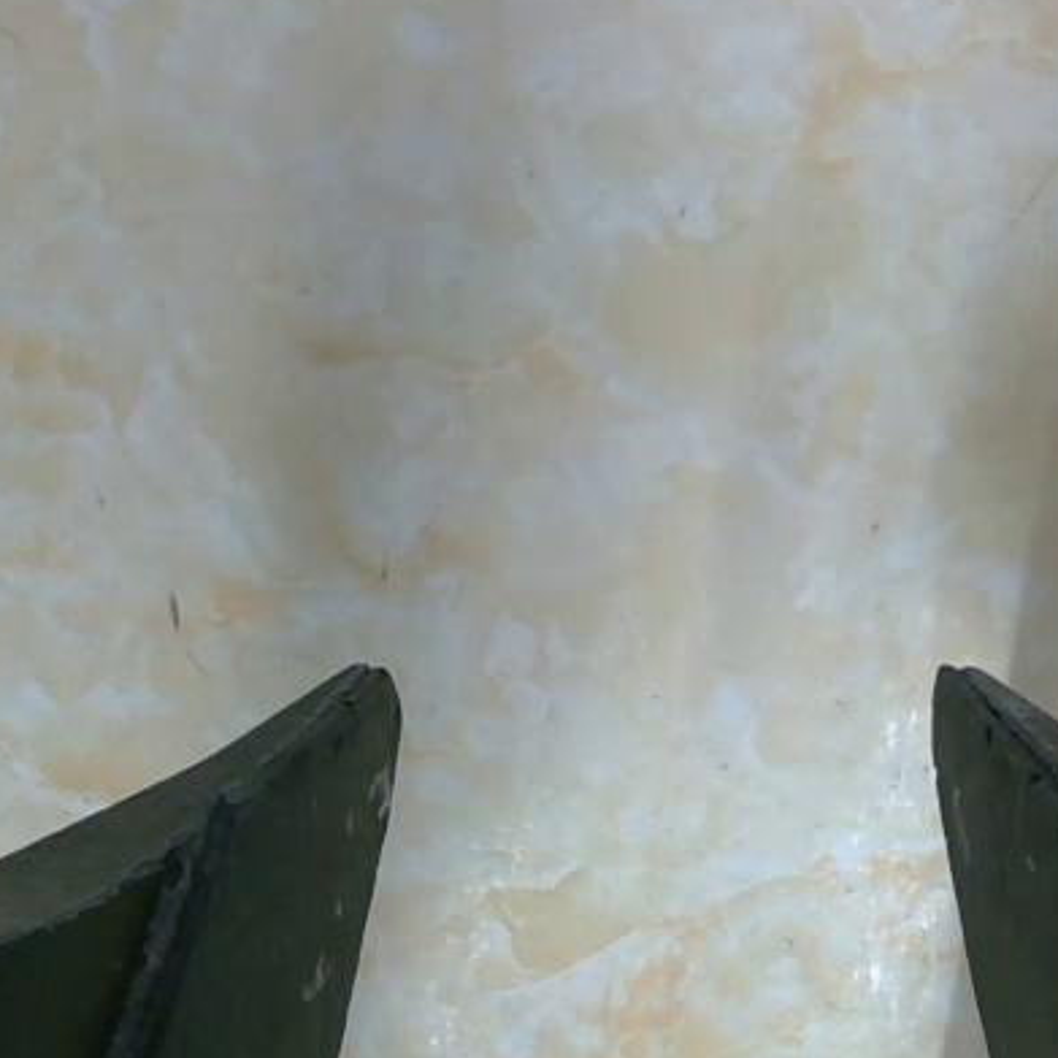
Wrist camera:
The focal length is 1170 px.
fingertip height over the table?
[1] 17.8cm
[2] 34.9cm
1
